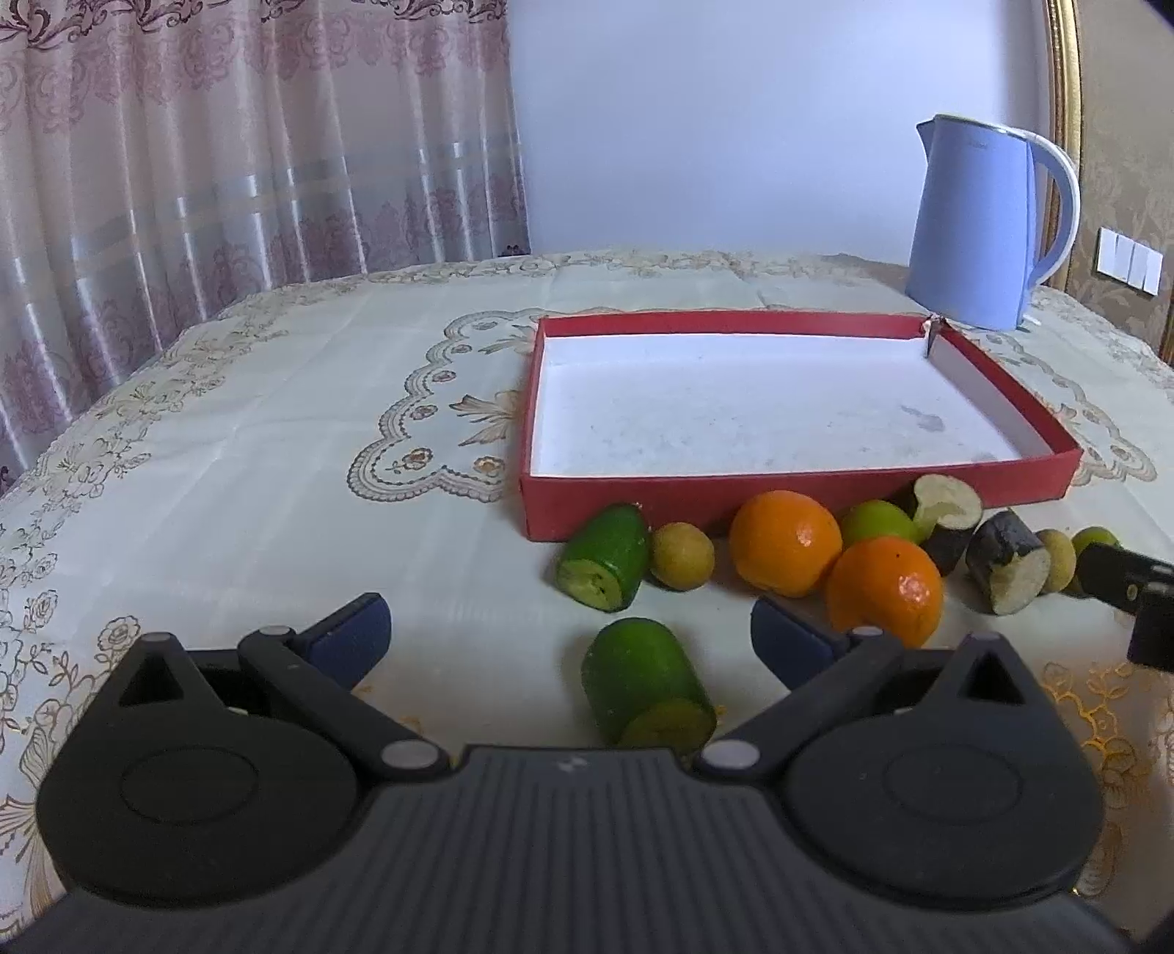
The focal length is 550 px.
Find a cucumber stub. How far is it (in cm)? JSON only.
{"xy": [601, 571], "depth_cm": 18.6}
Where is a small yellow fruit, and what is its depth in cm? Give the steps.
Pixel: (682, 551)
Edges: (682, 522), (682, 590)
Apparent size = 590 - 522 = 68 px
Real size ≈ 2.6 cm
Distance = focal length * real size / apparent size = 550 * 2.6 / 68 = 21.0 cm
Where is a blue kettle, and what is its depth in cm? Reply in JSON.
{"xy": [976, 269], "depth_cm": 43.0}
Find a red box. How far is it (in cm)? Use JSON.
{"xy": [679, 392], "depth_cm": 33.1}
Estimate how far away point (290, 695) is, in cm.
7.0
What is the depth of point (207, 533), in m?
0.25
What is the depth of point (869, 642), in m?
0.09
